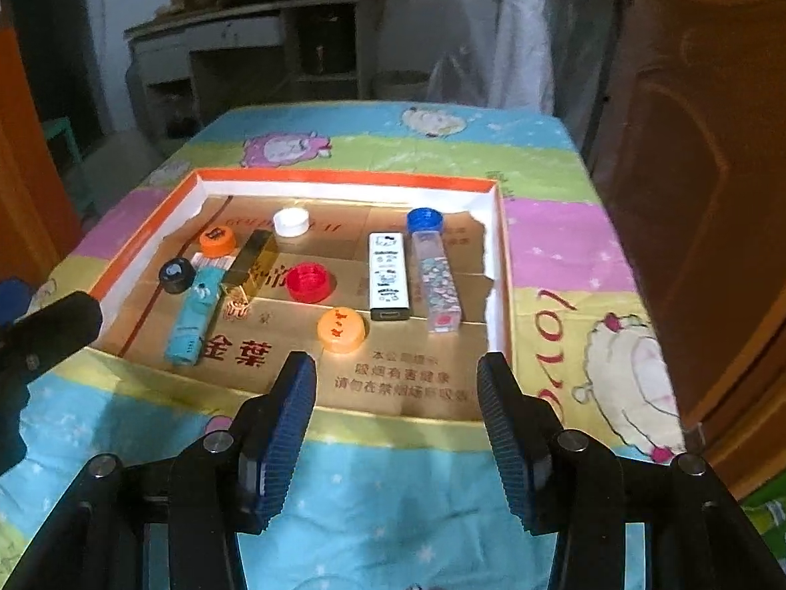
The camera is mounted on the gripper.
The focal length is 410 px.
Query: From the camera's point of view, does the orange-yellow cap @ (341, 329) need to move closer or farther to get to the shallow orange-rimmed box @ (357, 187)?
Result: Farther.
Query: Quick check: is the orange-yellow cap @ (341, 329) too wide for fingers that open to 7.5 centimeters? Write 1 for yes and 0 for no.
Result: 0
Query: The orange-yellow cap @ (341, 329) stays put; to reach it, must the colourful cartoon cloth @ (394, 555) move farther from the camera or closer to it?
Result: Farther.
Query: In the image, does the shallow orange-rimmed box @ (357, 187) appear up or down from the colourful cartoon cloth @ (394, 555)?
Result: Up.
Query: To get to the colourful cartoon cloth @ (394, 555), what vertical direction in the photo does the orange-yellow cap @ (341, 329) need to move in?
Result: Down.
